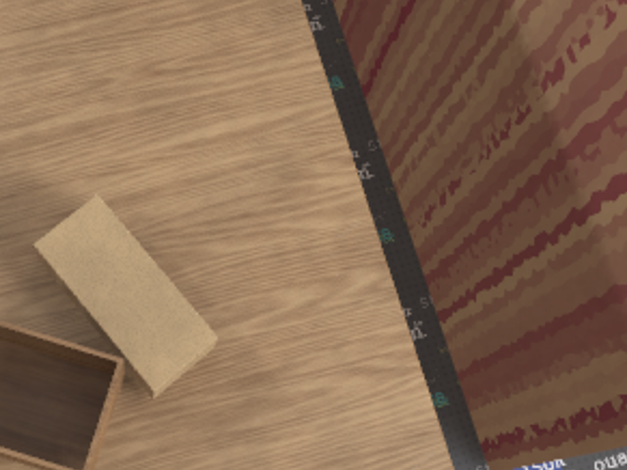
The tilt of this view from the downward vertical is 15°.
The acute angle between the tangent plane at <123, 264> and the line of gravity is 90°.
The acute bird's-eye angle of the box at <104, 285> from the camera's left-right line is 48°.
